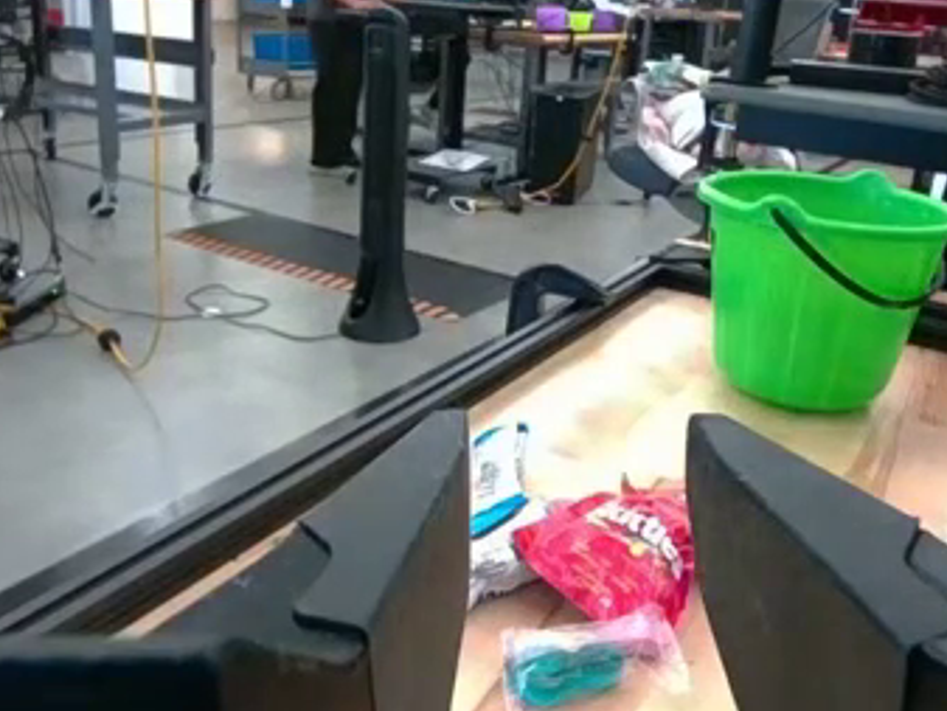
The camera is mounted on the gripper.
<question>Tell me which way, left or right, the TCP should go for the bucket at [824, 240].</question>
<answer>right</answer>
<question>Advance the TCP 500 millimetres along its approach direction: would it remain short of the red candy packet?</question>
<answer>no</answer>
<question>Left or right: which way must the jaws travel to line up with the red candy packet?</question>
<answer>right</answer>
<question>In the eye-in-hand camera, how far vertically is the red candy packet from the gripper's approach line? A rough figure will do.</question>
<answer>176 millimetres down</answer>
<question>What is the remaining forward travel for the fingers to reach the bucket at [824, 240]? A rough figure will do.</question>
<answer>approximately 402 millimetres</answer>
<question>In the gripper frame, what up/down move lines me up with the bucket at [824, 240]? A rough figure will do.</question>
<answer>93 millimetres down</answer>
